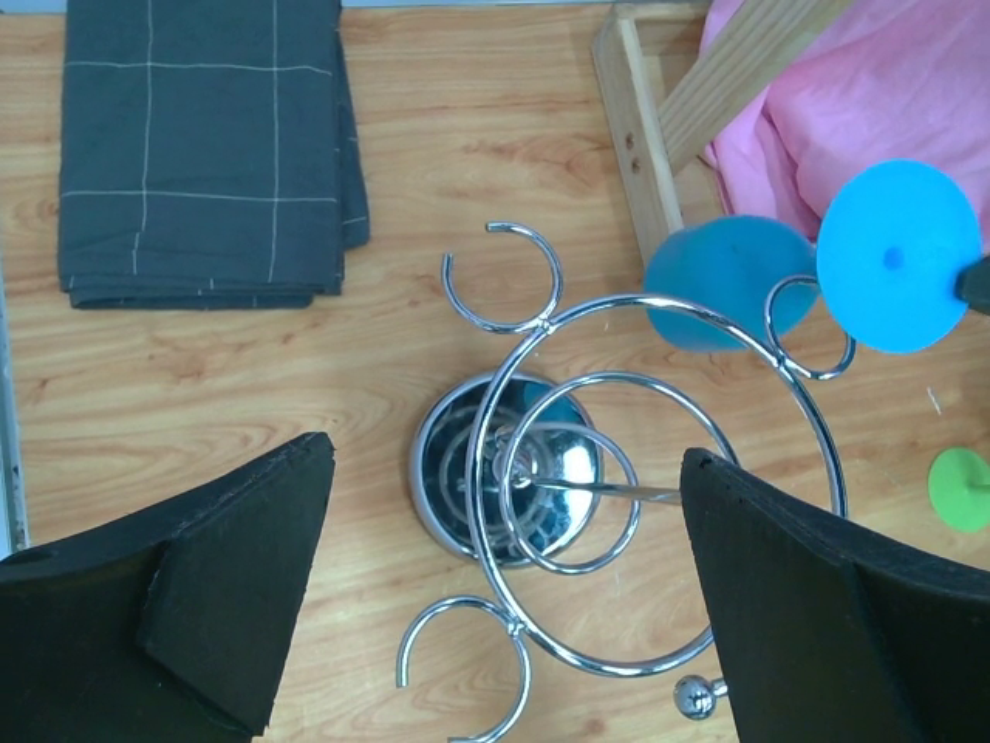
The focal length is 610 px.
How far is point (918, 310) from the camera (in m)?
0.239
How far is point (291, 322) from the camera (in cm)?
44.2
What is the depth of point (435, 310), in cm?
46.6
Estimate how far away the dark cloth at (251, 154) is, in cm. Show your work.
Physical size ≈ 19.9 cm
Endpoints: (62, 154), (358, 154)
Size in the image = 358 − 62 = 296 px
Depth = focal length × physical size ÷ size in the image = 610 × 19.9 ÷ 296 = 41.0 cm
